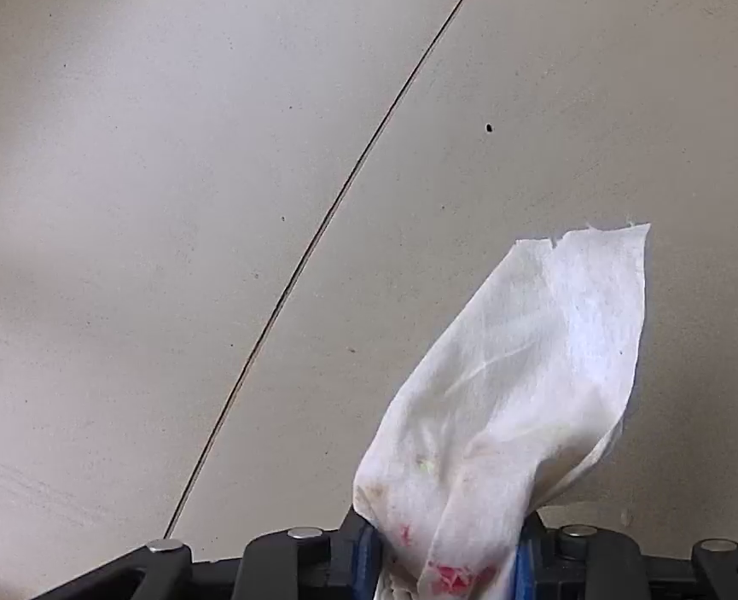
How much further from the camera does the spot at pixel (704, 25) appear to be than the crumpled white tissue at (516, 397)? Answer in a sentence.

It's 4.1 inches deeper.

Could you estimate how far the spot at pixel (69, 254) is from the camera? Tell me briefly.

Maybe 10.5 inches.

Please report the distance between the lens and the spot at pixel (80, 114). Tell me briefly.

Around 11.5 inches.

